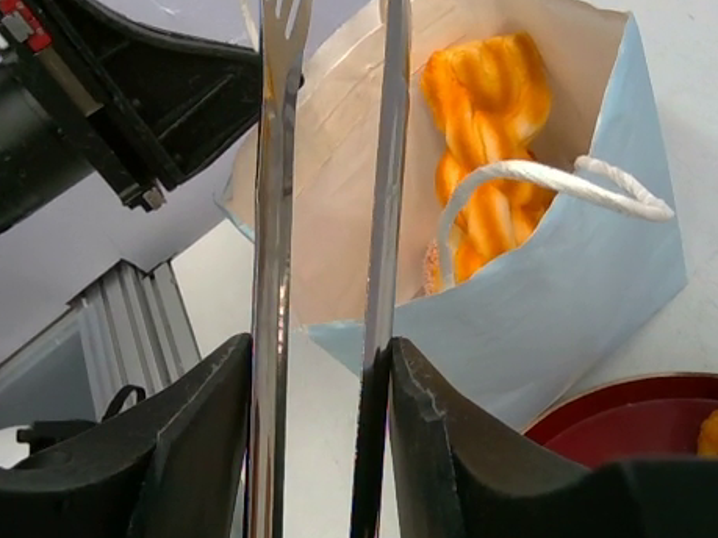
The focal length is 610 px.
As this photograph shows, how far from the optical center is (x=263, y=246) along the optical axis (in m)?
0.152

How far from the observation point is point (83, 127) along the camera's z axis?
238 millimetres

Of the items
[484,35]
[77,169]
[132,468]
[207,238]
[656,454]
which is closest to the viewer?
[132,468]

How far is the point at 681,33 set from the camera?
560 millimetres

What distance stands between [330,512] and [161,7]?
48.1cm

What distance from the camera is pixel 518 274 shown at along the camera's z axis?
263mm

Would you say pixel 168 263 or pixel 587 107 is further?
pixel 168 263

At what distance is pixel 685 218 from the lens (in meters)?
0.479

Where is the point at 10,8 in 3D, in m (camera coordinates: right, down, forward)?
(-0.122, -0.091, 0.212)

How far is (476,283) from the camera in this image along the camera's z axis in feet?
0.820

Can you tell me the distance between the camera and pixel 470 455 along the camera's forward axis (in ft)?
0.257

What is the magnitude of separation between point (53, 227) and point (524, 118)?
1.824 feet

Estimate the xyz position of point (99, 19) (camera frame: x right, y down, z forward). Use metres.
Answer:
(-0.102, -0.098, 0.238)

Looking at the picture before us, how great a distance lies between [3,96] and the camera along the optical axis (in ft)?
0.767

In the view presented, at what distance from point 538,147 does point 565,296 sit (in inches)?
4.64

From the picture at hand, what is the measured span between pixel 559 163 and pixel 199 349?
1.390 ft

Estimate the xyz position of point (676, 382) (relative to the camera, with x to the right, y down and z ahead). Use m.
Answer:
(0.214, 0.077, 0.413)

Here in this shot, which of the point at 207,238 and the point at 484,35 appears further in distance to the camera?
the point at 207,238

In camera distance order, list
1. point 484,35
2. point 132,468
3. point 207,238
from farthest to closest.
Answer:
point 207,238, point 484,35, point 132,468

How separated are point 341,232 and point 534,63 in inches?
5.97

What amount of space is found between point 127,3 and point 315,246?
0.343 m

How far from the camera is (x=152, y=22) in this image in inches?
22.87

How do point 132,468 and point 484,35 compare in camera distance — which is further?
point 484,35
